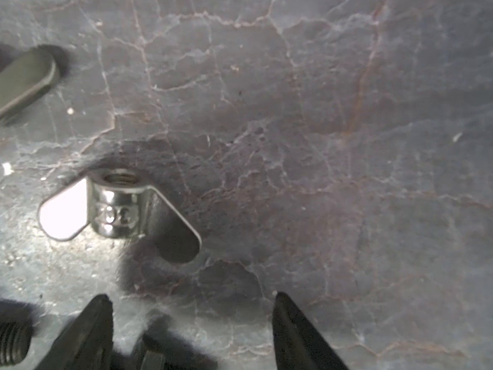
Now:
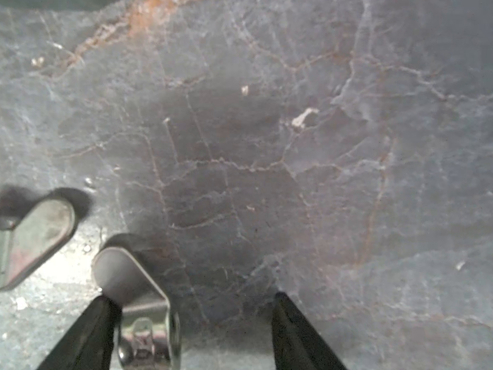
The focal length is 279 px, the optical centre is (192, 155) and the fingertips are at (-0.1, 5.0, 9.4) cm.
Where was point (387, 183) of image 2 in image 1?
[380, 41]
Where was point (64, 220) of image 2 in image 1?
[45, 68]
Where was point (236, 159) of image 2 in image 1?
[221, 13]
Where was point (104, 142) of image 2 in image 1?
out of view
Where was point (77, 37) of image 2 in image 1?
out of view
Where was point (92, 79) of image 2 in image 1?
out of view
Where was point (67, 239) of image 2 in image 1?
[48, 88]
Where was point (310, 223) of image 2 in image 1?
[297, 86]
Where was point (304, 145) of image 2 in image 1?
out of view
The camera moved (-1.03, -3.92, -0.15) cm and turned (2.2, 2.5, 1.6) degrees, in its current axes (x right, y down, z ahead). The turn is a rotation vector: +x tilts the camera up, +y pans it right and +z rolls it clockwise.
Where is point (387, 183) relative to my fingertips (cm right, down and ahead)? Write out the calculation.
In image 1: (380, 41)
Lens distortion: small
With the camera's turn undone = (380, 41) rotated by (-2.2, -2.5, -1.6) degrees = (357, 51)
Shift in y = 51 − 183 = -132 px
Pixels from centre = 51 − 155 = -104 px
Depth = (focal length × move down − pixels from centre × move ahead) ÷ shift = (279 × (-3.92) − (-104) × (-0.15)) ÷ (-132) = (-1093.68 − 15.6) ÷ (-132) = -1109.28 ÷ (-132) = 8.4 cm
Right of the camera = (x − centre x) × depth ÷ focal length = (387 − 192) × 8.4 ÷ 279 = 5.9 cm
Down from the camera = (y − centre y) × depth ÷ focal length = (183 − 155) × 8.4 ÷ 279 = 0.8 cm
From the fingertips = (right, down, depth) − fingertips = (5.9, 0.8, 8.4) − (-0.1, 5.0, 9.4) = (6.0, -4.2, -1.0) cm
Would the fingertips close on that exact spot? no
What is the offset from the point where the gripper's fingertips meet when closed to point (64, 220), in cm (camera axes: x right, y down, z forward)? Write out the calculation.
In image 1: (45, 68)
Lens distortion: small
With the camera's turn undone = (45, 68) rotated by (-2.2, -2.5, -1.6) degrees = (29, 82)
Shift in y = 82 − 220 = -138 px
Pixels from centre = 82 − 155 = -73 px
Depth = (focal length × move down − pixels from centre × move ahead) ÷ shift = (279 × (-3.92) − (-73) × (-0.15)) ÷ (-138) = (-1093.68 − 10.95) ÷ (-138) = -1104.63 ÷ (-138) = 8.0 cm
Right of the camera ≈ -3.7 cm
Down from the camera ≈ 1.7 cm
From the fingertips = (right, down, depth) − fingertips = (-3.7, 1.7, 8.0) − (-0.1, 5.0, 9.4) = (-3.6, -3.3, -1.4) cm
Would the fingertips close on that exact spot? no
